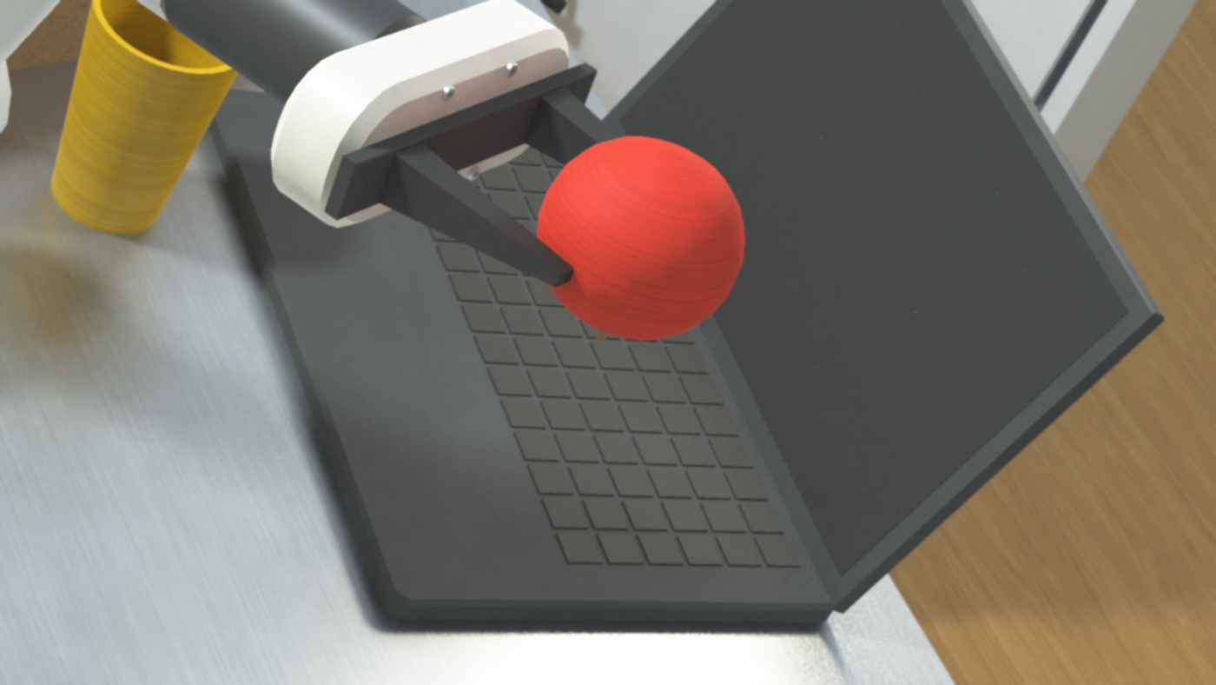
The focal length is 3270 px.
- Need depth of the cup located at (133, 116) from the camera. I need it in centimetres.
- Around 133 cm.
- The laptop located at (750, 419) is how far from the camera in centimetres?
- The laptop located at (750, 419) sits about 143 cm away.
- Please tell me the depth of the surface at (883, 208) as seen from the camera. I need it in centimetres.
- Roughly 141 cm.
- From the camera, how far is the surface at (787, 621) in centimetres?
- Around 136 cm.
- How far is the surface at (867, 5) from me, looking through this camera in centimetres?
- Around 145 cm.
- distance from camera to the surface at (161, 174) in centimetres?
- About 136 cm.
